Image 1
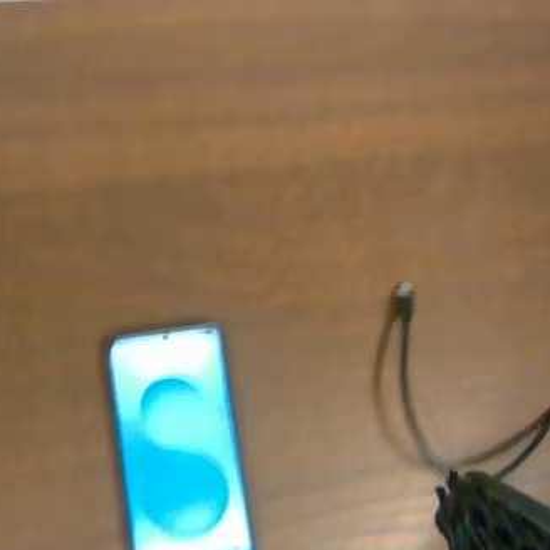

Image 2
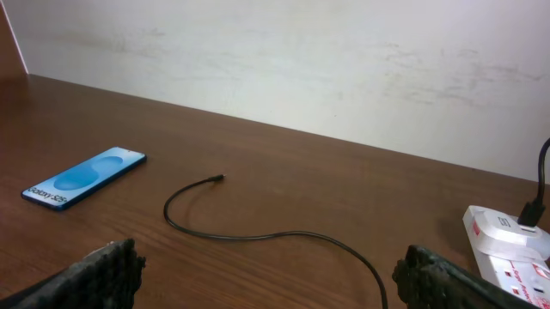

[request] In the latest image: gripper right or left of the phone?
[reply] Right.
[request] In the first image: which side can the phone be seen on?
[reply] Left.
